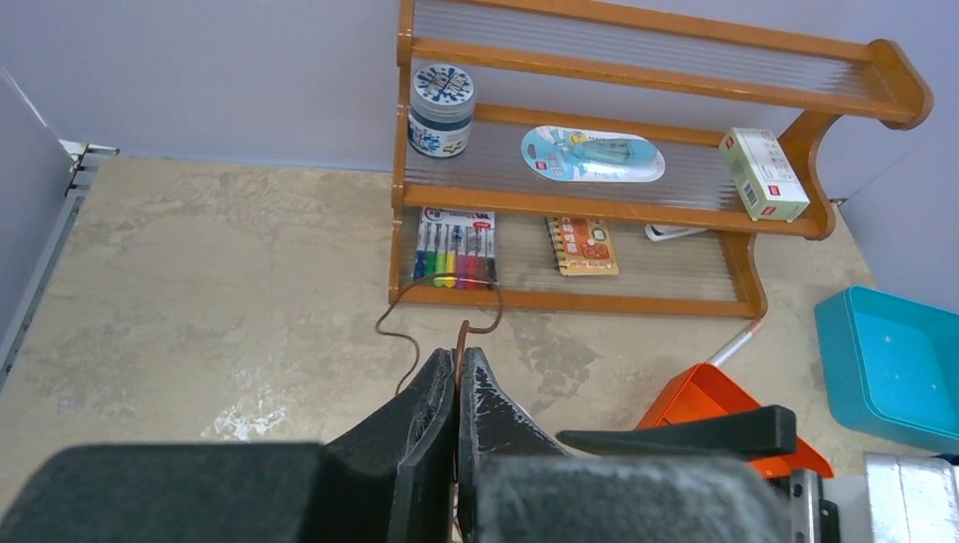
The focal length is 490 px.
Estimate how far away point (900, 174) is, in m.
0.752
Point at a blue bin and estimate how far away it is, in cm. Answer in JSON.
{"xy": [887, 336], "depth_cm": 69.3}
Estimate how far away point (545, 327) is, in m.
0.607
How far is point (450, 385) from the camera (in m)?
0.107
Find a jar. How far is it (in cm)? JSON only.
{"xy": [445, 91], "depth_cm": 45.8}
